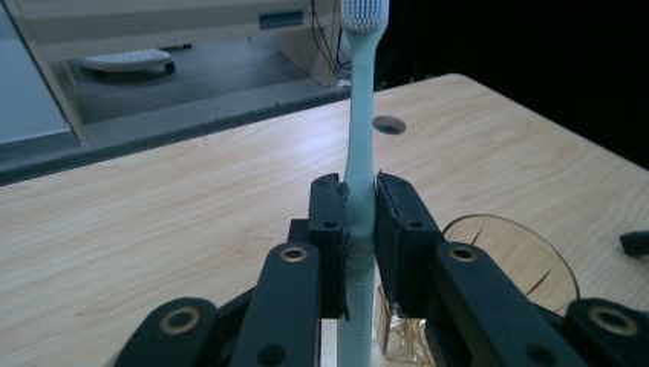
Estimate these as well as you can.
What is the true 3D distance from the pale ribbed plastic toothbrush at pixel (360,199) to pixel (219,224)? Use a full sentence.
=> The straight-line distance between the pale ribbed plastic toothbrush at pixel (360,199) and pixel (219,224) is 24.3cm.
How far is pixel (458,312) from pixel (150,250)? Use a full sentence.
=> As the crow flies, pixel (458,312) to pixel (150,250) is 29.0cm.
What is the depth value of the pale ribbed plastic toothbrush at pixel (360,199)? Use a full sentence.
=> The camera is separated from the pale ribbed plastic toothbrush at pixel (360,199) by 10.4cm.
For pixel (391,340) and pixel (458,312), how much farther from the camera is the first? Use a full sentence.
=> The range offset of pixel (391,340) beyond pixel (458,312) is 17.5cm.
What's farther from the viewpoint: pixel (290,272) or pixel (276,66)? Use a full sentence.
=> From the camera's viewpoint, the farther of pixel (290,272) and pixel (276,66) is pixel (276,66).
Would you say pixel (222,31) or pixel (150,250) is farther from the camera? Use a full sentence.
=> Of pixel (222,31) and pixel (150,250), the one sitting further away is pixel (222,31).
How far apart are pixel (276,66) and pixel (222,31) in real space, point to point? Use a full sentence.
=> Pixel (276,66) and pixel (222,31) are 60.0cm apart.
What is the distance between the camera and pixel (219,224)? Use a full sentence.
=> The picture puts pixel (219,224) at a depth of 31.7cm.
